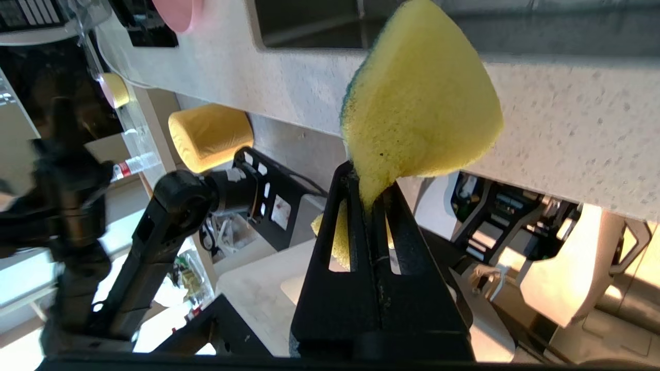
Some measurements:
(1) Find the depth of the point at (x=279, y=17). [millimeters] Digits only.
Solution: 481
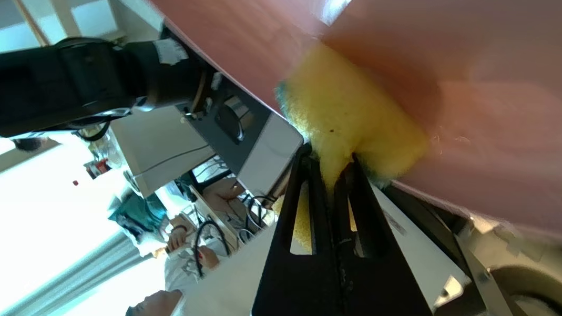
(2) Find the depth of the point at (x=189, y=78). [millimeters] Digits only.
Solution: 447
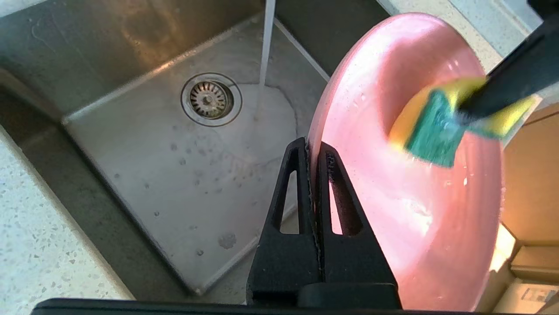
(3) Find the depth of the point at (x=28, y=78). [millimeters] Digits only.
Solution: 392
